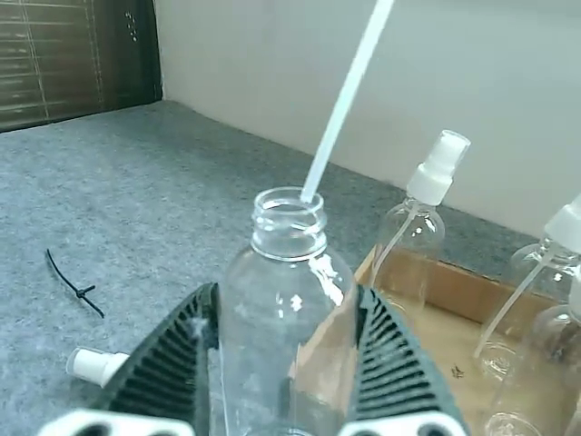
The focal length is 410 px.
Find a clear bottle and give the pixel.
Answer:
(286, 308)

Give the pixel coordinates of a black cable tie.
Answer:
(73, 285)

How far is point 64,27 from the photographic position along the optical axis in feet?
1.88

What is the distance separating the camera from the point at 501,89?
0.40 metres

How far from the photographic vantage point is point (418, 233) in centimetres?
26.0

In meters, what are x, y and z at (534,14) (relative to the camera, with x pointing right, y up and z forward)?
(0.207, 0.181, 0.363)

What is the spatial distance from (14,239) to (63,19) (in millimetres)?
369

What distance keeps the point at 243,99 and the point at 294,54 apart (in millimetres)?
118

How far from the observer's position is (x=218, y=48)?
607 mm

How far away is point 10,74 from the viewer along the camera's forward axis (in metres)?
0.55

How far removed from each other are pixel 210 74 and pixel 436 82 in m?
0.36

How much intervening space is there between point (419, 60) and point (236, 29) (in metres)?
0.27

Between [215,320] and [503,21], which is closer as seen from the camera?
[215,320]

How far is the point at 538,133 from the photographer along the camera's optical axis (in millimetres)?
396

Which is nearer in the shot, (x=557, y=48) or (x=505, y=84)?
(x=557, y=48)

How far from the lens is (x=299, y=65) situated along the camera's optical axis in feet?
1.75

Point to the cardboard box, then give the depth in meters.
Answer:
[454, 292], 0.311 meters

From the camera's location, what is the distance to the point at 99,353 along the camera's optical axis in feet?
0.81

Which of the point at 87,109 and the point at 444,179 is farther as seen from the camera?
the point at 87,109

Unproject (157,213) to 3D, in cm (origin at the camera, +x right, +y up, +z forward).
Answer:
(-14.5, 0.6, 41.5)
